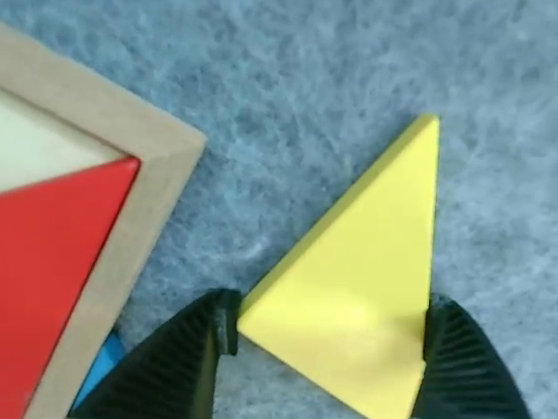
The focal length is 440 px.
Let me check the distance from the point at [366, 405] to the yellow triangle at [359, 274].
(A) 2.4 centimetres
(B) 6.7 centimetres
(C) 11.4 centimetres
(D) 4.0 centimetres
=> (D) 4.0 centimetres
Identify the one closer to the camera: the point at [123, 384] or the point at [234, 317].
(A) the point at [234, 317]
(B) the point at [123, 384]
=> (B) the point at [123, 384]
How far away does the yellow triangle at [359, 274] sit from the point where this was shot?
(A) 34.1 centimetres
(B) 18.6 centimetres
(C) 10.2 centimetres
(D) 62.3 centimetres
=> (C) 10.2 centimetres
